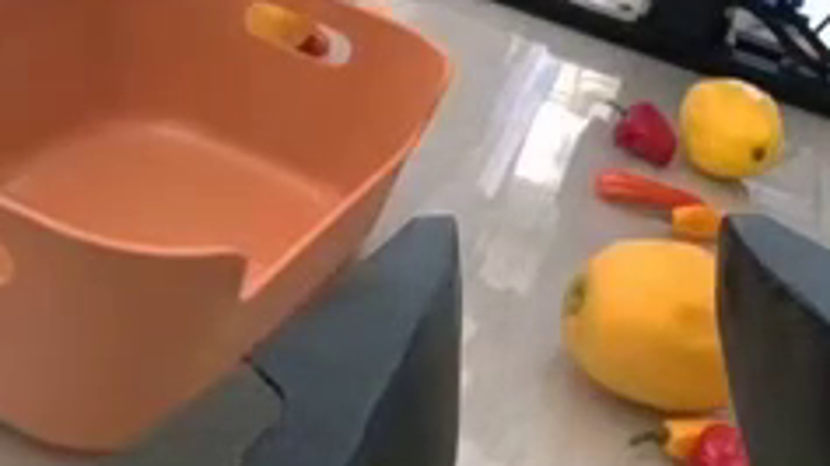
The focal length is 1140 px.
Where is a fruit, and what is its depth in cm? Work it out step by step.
Location: (642, 345)
Edges: (646, 240), (646, 404)
Apparent size = 404 - 240 = 164 px
True size ≈ 5.6 cm
Distance from the camera = focal length * true size / apparent size = 1140 * 5.6 / 164 = 38.9 cm
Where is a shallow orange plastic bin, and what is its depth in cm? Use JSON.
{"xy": [92, 169], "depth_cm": 42.9}
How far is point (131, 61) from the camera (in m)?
0.457
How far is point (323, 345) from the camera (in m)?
0.077
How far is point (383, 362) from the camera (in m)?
0.075
